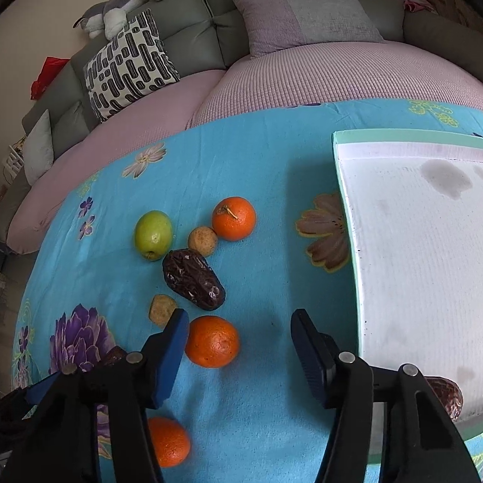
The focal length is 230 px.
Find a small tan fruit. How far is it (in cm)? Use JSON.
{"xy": [202, 239], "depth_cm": 17.8}
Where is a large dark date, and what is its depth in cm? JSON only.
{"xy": [190, 277], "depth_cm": 15.5}
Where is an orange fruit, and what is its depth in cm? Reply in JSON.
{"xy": [213, 341], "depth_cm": 12.5}
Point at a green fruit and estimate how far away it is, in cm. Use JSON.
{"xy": [153, 233], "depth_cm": 19.5}
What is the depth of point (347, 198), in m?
0.161
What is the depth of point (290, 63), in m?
0.344
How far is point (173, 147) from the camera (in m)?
0.301
